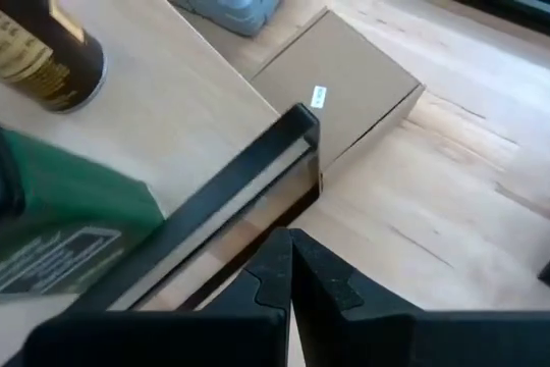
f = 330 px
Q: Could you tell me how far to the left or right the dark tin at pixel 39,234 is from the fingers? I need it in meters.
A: About 0.080 meters to the left, I think.
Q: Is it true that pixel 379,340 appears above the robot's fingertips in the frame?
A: No.
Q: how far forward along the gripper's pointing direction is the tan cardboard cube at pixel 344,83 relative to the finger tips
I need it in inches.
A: Still 6.7 inches.
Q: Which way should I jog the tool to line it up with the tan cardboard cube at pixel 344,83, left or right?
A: I'm going with right.
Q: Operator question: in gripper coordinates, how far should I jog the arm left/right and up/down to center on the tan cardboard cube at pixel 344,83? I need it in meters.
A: Move the gripper 0.055 meters to the right and 0.040 meters up.
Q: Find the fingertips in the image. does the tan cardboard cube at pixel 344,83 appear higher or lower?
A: The tan cardboard cube at pixel 344,83 is higher in the image.
